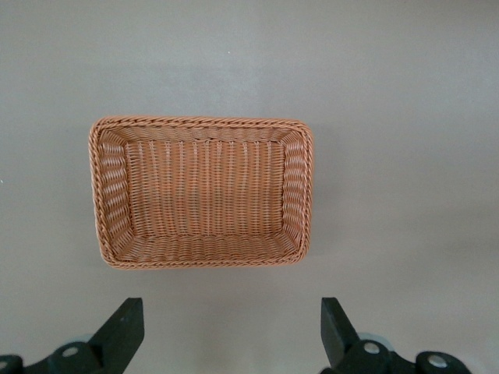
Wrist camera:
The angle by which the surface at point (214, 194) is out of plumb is 89 deg.
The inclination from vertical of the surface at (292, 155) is 25 deg.
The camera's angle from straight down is 12 deg.
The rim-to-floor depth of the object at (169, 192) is 0.057 m.
